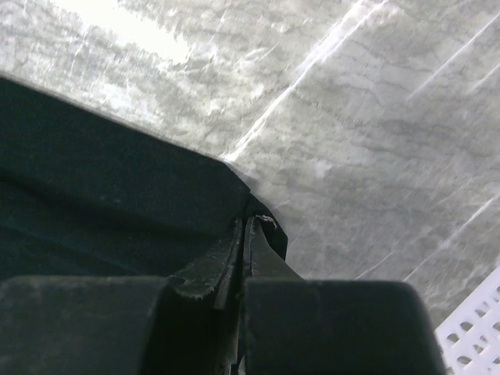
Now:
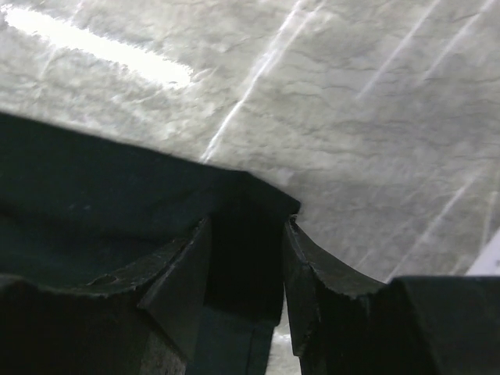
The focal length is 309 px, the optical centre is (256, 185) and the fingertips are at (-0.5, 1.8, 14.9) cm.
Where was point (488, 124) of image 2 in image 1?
out of view
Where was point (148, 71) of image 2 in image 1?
[200, 41]
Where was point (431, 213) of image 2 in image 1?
[457, 221]
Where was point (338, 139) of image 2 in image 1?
[382, 137]
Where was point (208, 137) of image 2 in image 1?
[253, 119]
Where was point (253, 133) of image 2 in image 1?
[298, 121]
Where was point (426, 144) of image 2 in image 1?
[465, 153]
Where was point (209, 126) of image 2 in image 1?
[255, 108]
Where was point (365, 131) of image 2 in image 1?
[409, 132]
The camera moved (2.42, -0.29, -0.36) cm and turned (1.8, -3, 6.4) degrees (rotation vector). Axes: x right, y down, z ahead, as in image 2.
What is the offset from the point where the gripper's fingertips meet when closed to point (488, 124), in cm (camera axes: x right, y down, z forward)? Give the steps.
Match in image 1: out of view, so can't triangulate
Estimated depth ≈ 13.7 cm
Right of the camera ≈ 10.5 cm
Down from the camera ≈ -2.8 cm
From the fingertips = (right, down, depth) − fingertips = (10.5, -2.8, 13.7) − (-0.5, 1.8, 14.9) = (11.0, -4.6, -1.2) cm
If I closed now, would that point be between the fingertips? no
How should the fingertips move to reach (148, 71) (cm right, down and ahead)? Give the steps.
Match in image 1: (200, 41)
Lens distortion: small
Corrected for the turn = (200, 41) rotated by (-1.8, 3, -6.4) degrees = (202, 60)
Parallax in x = 202 − 148 = 54 px
Pixels from centre = 202 − 256 = -54 px
Depth = (focal length × move right − pixels from centre × move ahead) ÷ parallax = (309 × 2.42 − (-54) × (-0.36)) ÷ 54 = (747.78 − 19.44) ÷ 54 = 728.34 ÷ 54 = 13.5 cm
Right of the camera = (x − centre x) × depth ÷ focal length = (148 − 256) × 13.5 ÷ 309 = -4.7 cm
Down from the camera = (y − centre y) × depth ÷ focal length = (71 − 185) × 13.5 ÷ 309 = -5.0 cm
From the fingertips = (right, down, depth) − fingertips = (-4.7, -5.0, 13.5) − (-0.5, 1.8, 14.9) = (-4.2, -6.8, -1.4) cm
If I closed now, would that point be between the fingertips? no
